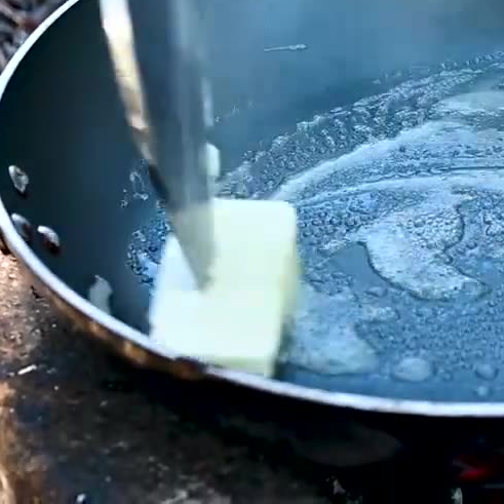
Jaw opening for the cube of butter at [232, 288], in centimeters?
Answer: Around 3.7 cm, I'd say.
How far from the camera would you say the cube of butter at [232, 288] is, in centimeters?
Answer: 45.8 cm, roughly.
